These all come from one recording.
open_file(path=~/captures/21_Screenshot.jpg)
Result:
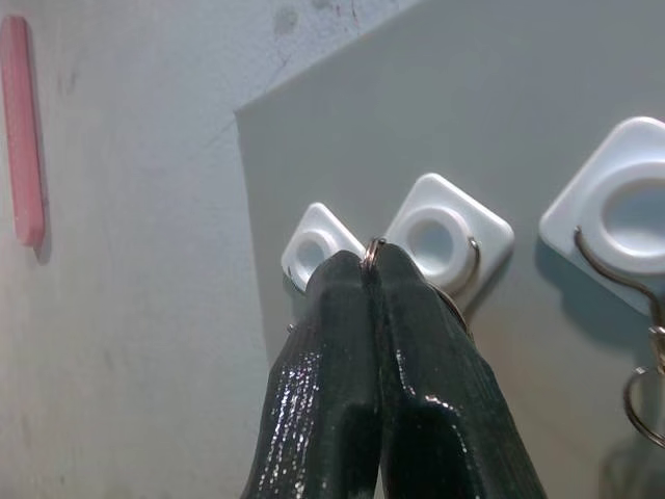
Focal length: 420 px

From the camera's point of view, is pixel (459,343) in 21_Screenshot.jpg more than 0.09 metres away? No.
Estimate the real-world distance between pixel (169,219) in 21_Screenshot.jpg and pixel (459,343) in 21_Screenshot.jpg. 0.280 metres.
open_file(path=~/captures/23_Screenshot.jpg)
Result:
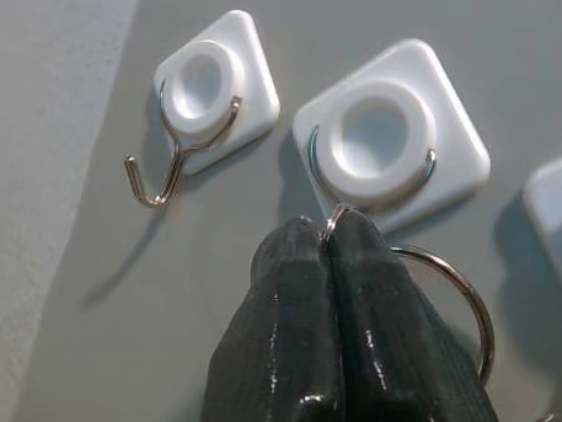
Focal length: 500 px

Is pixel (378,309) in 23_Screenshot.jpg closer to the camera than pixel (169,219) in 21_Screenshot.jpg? Yes.
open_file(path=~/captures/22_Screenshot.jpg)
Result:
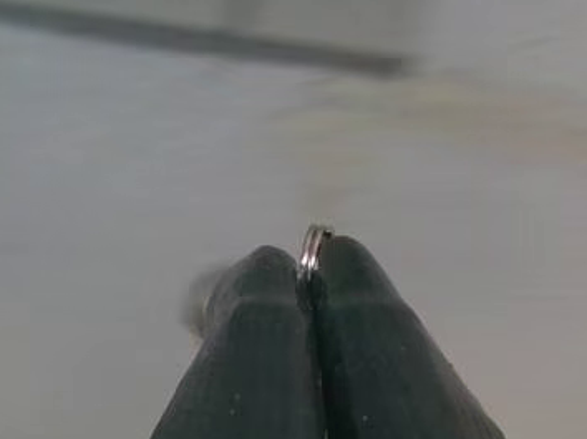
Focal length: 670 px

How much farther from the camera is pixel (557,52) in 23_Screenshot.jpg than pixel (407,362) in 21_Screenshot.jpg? 0.046 metres.
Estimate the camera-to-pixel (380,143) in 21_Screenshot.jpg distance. 0.170 metres.
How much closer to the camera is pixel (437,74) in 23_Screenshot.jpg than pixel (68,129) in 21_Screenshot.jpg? 0.328 metres.
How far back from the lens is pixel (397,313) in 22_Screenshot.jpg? 0.075 metres.
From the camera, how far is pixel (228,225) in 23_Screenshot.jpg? 0.156 metres.
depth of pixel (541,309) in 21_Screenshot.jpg 0.132 metres.
